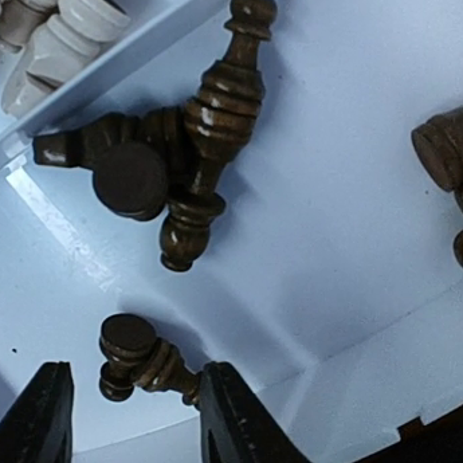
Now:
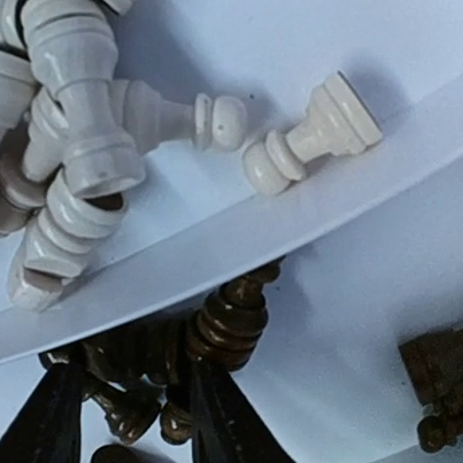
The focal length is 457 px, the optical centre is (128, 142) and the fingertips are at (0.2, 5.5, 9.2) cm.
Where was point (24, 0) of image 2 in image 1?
out of view
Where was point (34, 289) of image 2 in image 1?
[34, 89]
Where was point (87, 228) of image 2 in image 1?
[95, 26]
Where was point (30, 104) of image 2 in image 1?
out of view
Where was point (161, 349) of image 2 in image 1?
[159, 128]
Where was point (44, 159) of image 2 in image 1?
out of view
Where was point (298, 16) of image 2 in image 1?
out of view
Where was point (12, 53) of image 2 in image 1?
out of view
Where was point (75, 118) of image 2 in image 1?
out of view
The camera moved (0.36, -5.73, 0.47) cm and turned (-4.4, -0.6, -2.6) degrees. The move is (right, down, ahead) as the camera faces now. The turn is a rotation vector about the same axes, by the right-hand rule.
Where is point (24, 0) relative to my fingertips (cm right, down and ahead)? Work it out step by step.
In image 1: out of view, so can't triangulate
Estimated depth ≈ 8.7 cm
Right of the camera ≈ -2.1 cm
Down from the camera ≈ -2.9 cm
Offset = (right, down, depth) − fingertips = (-2.1, -2.9, 8.7) − (0.2, 5.5, 9.2) = (-2.3, -8.4, -0.5) cm
Would closing now pinch that exact spot? no
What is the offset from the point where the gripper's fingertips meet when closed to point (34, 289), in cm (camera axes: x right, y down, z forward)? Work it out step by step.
In image 1: (34, 89)
Lens distortion: small
With the camera's turn undone = (34, 89) rotated by (4.4, 0.6, 2.6) degrees = (41, 49)
Disparity in y = 49 − 289 = -240 px
Pixels from centre = 49 − 142 = -93 px
Depth = (focal length × move down − pixels from centre × move ahead) ÷ disparity = (457 × (-5.73) − (-93) × 0.47) ÷ (-240) = (-2618.61 − (-43.71)) ÷ (-240) = -2574.9 ÷ (-240) = 10.7 cm
Right of the camera ≈ -2.4 cm
Down from the camera ≈ 3.6 cm
Offset = (right, down, depth) − fingertips = (-2.4, 3.6, 10.7) − (0.2, 5.5, 9.2) = (-2.6, -1.9, 1.5) cm
Would closing now pinch that exact spot? no
